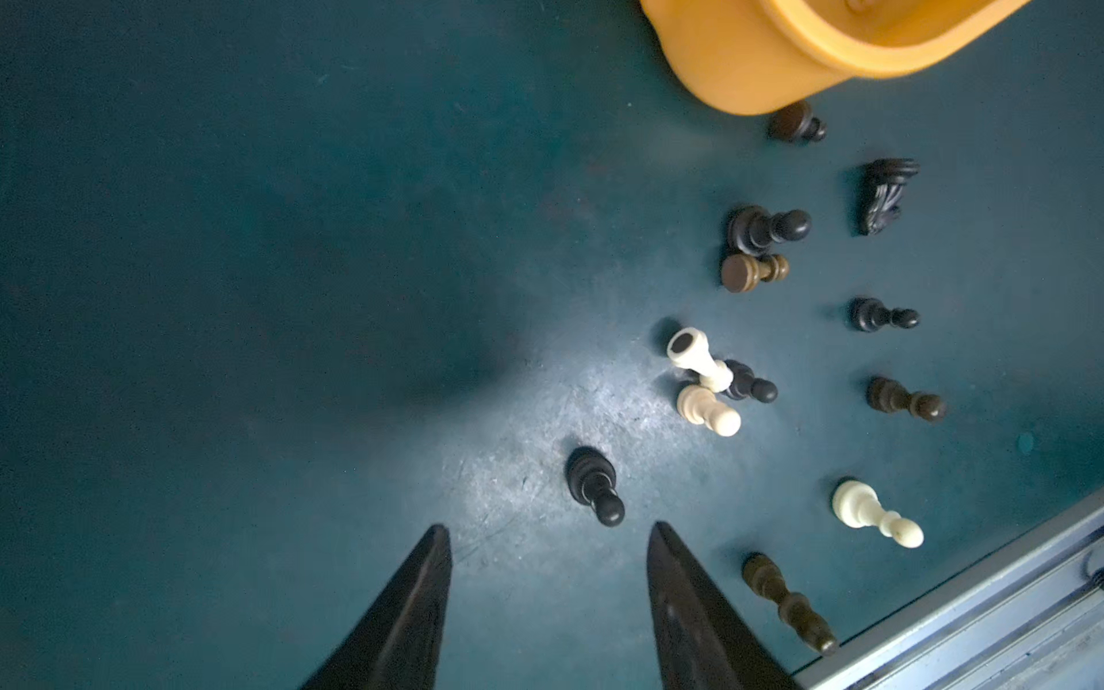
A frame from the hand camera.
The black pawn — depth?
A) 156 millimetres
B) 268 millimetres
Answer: A) 156 millimetres
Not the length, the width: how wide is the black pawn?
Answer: 19 millimetres
